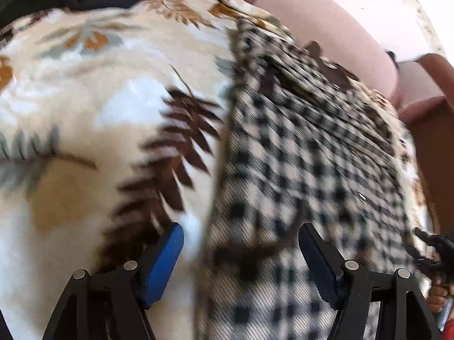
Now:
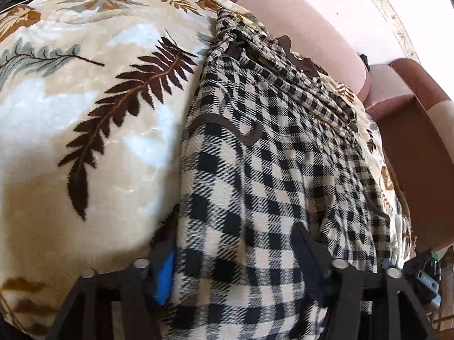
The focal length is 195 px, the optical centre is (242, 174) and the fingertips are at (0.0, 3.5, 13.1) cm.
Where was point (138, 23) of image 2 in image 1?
[129, 80]
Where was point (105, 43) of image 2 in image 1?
[91, 123]
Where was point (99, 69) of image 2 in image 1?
[91, 177]
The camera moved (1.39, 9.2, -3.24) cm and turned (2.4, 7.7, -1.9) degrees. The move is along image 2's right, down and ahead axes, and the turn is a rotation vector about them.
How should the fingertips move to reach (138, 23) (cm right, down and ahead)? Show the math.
Same point in image 1: (129, 80)
Lens distortion: too large to triangulate
Estimated depth ≈ 13.9 cm
Right of the camera ≈ -11.0 cm
Down from the camera ≈ -16.1 cm
Offset = (right, down, depth) - fingertips = (-11.0, -16.1, 13.9) - (0.0, 3.5, 13.1) = (-11.0, -19.6, 0.8) cm
Between the fingers? no
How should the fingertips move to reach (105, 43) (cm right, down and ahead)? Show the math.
Same point in image 1: (91, 123)
Lens distortion: too large to triangulate
Estimated depth ≈ 12.0 cm
Right of the camera ≈ -13.1 cm
Down from the camera ≈ -12.5 cm
Offset = (right, down, depth) - fingertips = (-13.1, -12.5, 12.0) - (0.0, 3.5, 13.1) = (-13.1, -16.0, -1.1) cm
Between the fingers? no
